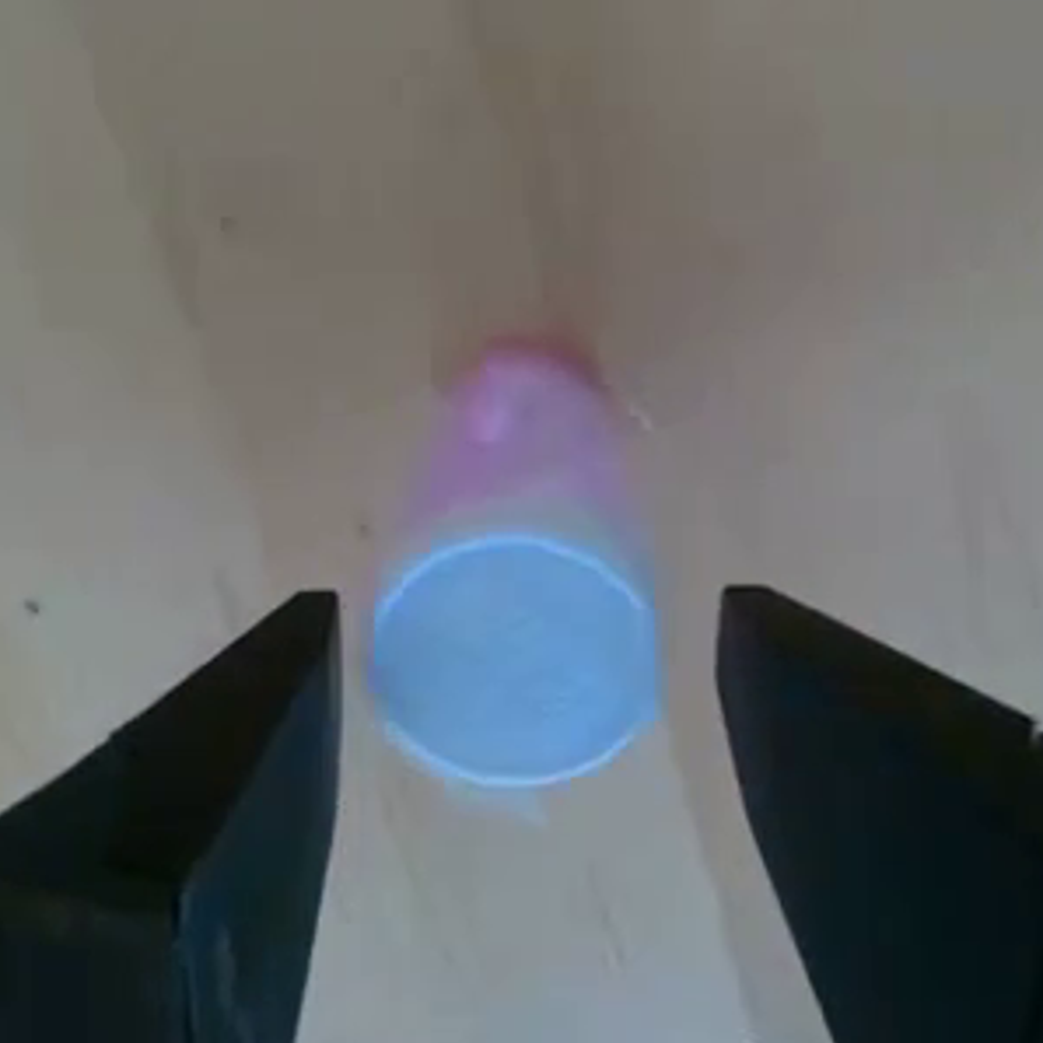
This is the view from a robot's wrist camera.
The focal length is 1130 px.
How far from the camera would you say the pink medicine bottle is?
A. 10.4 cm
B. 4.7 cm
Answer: A.
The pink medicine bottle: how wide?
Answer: 2.4 cm
